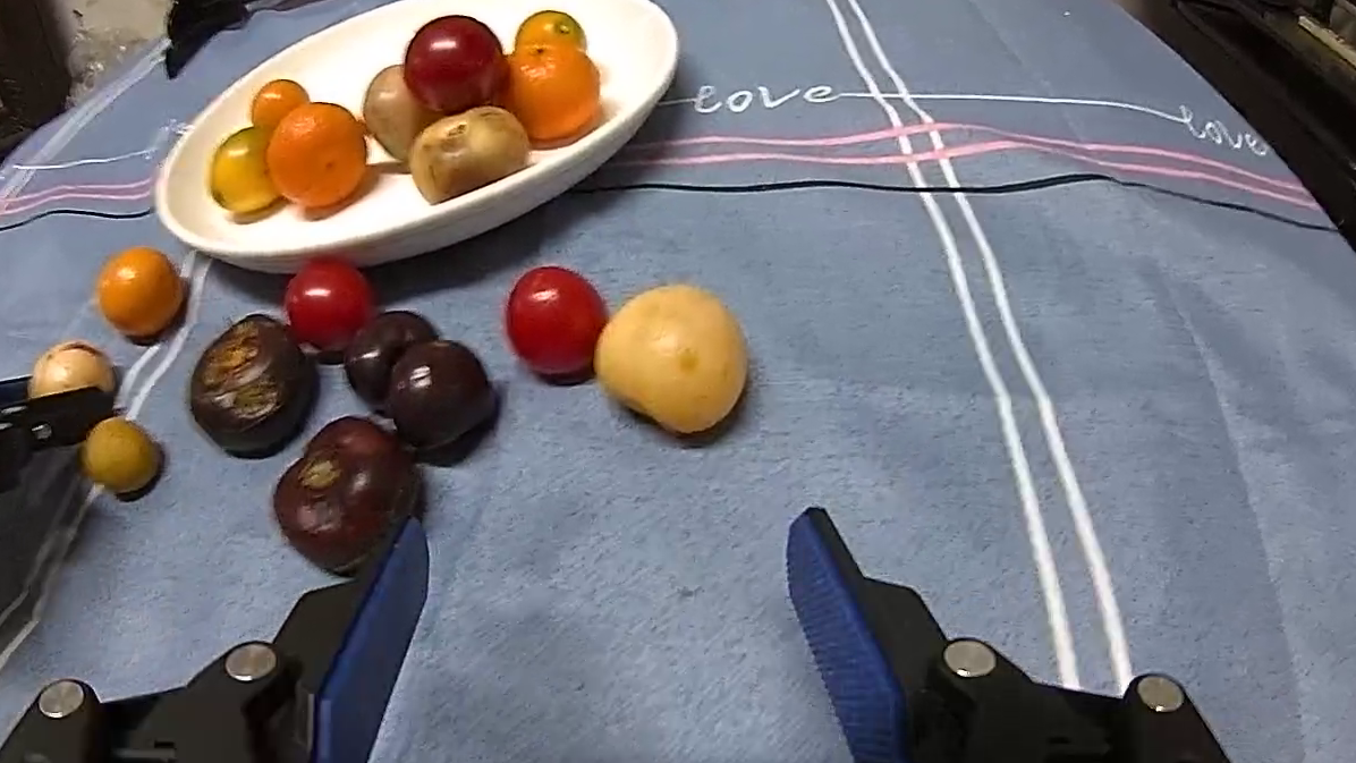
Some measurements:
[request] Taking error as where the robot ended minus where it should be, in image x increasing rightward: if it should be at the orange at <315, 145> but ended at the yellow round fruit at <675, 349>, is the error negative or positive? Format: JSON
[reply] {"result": "positive"}
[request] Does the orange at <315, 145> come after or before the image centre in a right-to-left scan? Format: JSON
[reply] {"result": "after"}
